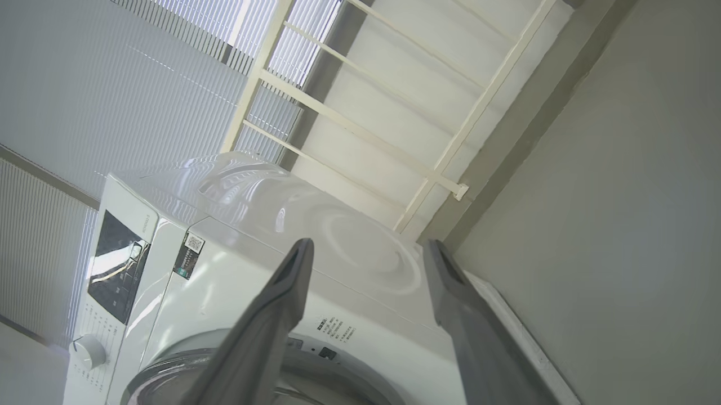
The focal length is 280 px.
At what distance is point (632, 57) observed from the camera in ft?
2.449

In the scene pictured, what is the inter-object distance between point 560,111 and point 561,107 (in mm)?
17

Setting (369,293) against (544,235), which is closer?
(369,293)

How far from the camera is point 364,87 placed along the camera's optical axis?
3.498 ft

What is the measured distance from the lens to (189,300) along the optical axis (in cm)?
34.9

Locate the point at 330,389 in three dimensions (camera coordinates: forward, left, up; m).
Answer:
(0.317, 0.032, -0.218)

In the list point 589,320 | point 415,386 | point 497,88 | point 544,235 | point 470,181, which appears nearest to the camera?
point 415,386

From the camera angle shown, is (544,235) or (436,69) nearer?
(544,235)

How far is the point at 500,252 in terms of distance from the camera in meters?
0.908

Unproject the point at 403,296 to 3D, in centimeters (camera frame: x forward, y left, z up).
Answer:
(40.9, -6.6, -14.2)

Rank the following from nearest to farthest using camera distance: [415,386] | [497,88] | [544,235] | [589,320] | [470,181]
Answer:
[415,386] < [589,320] < [544,235] < [497,88] < [470,181]

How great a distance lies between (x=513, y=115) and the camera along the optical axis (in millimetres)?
1105

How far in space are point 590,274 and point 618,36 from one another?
0.795 metres

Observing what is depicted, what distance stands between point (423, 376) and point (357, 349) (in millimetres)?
93

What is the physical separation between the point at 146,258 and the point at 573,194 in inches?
36.54

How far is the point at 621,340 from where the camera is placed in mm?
463

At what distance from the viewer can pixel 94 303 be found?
1.273 feet

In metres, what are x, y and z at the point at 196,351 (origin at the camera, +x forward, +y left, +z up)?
(0.352, 0.208, -0.195)

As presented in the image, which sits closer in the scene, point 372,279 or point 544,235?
point 372,279

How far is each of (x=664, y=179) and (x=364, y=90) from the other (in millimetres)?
884

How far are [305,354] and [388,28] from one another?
1.048 meters

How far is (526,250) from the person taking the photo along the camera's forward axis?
0.799 m

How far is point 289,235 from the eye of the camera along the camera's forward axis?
411mm
